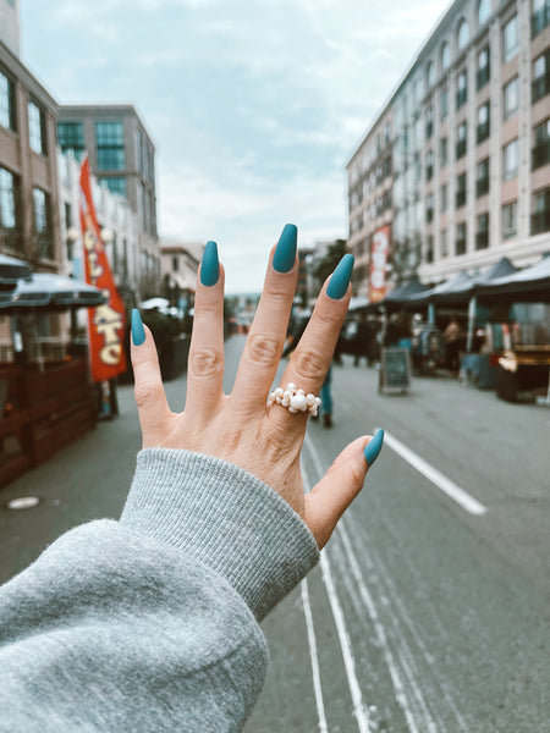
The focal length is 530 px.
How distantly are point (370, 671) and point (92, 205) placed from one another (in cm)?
917

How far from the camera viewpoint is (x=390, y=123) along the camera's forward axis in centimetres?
1944

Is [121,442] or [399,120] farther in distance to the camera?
[399,120]

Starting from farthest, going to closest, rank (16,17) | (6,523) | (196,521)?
(16,17) > (6,523) > (196,521)

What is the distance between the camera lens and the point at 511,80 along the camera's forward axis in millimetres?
25625

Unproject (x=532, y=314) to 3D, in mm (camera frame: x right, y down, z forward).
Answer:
(10337, -2087, 21141)

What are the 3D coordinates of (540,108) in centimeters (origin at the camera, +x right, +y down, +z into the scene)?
(1187, -1154, 2350)

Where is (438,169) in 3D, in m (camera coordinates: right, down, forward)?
(10.56, -12.78, 34.06)

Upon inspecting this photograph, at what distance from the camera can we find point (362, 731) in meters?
2.12

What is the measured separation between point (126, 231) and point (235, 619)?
138ft

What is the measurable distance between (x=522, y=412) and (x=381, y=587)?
24.7 ft

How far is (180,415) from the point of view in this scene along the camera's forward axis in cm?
111

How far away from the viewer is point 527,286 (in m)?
11.1

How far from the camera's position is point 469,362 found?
1383 centimetres

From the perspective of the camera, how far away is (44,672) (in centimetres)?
64

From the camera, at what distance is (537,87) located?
930 inches

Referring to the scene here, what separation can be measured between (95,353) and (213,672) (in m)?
9.22

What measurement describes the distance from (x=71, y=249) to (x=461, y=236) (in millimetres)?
22846

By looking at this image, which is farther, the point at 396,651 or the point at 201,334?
the point at 396,651

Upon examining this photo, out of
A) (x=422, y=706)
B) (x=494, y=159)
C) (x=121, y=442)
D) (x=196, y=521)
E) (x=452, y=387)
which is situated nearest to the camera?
(x=196, y=521)

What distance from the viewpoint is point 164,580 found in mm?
789

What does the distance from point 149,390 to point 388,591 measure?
8.88ft
